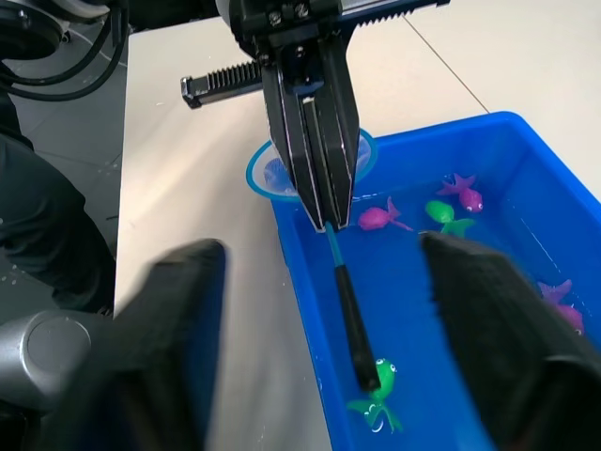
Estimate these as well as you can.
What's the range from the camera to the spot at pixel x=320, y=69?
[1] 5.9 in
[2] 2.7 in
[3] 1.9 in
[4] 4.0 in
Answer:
[1] 5.9 in
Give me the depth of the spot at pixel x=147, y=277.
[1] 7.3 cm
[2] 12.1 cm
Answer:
[1] 7.3 cm
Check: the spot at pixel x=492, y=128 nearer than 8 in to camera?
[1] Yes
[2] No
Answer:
[2] No
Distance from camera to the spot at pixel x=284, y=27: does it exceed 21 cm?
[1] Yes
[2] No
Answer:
[2] No
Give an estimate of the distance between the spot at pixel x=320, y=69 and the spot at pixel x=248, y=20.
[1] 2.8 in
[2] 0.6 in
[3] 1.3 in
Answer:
[3] 1.3 in
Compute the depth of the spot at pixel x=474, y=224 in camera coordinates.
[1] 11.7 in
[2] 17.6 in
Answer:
[1] 11.7 in
